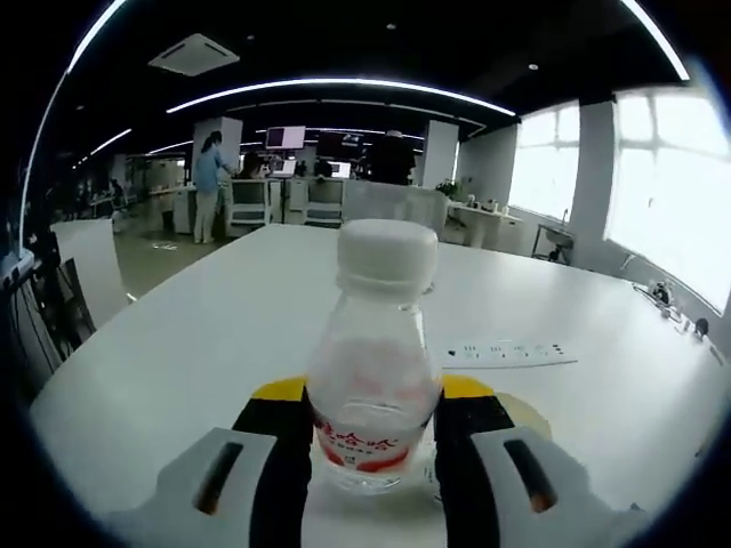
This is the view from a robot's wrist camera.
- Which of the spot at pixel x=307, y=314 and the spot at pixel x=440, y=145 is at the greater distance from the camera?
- the spot at pixel x=440, y=145
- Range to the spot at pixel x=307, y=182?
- approximately 2.3 m
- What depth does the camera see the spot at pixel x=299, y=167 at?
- approximately 3.2 m
